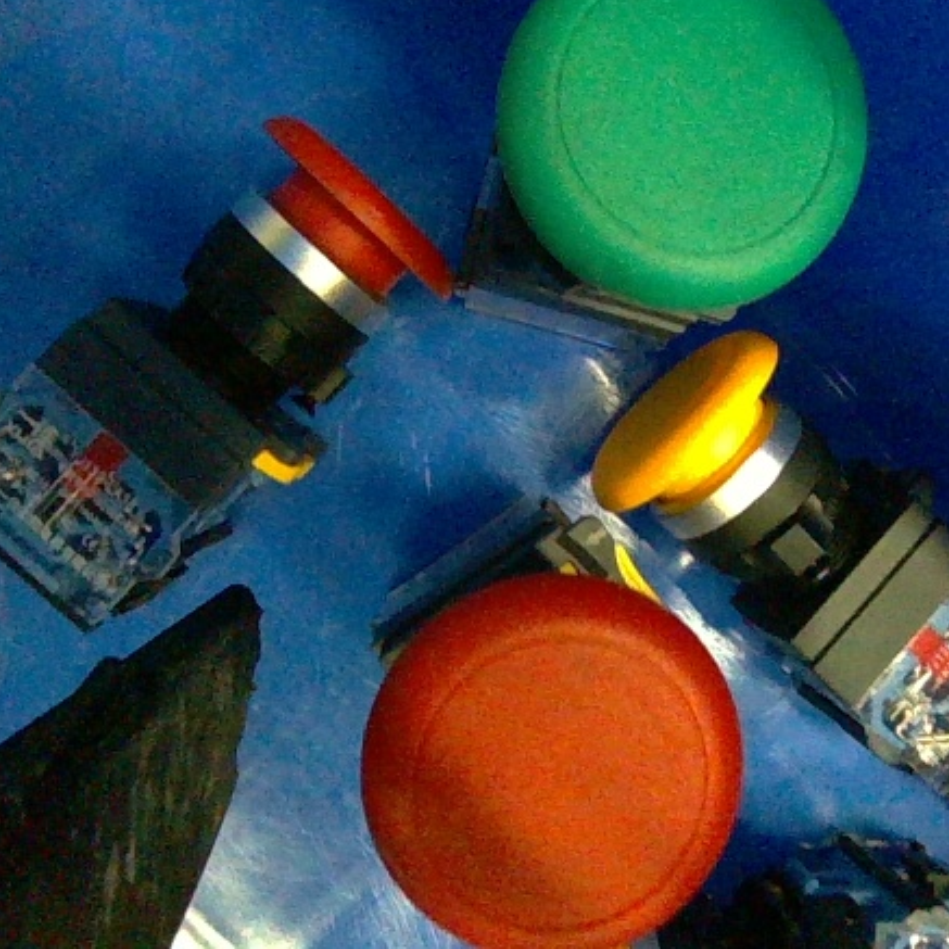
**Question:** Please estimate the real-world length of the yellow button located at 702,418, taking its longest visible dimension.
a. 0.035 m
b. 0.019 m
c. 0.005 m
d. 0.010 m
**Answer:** a. 0.035 m

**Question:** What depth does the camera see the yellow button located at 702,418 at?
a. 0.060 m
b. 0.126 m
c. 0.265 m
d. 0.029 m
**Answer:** b. 0.126 m

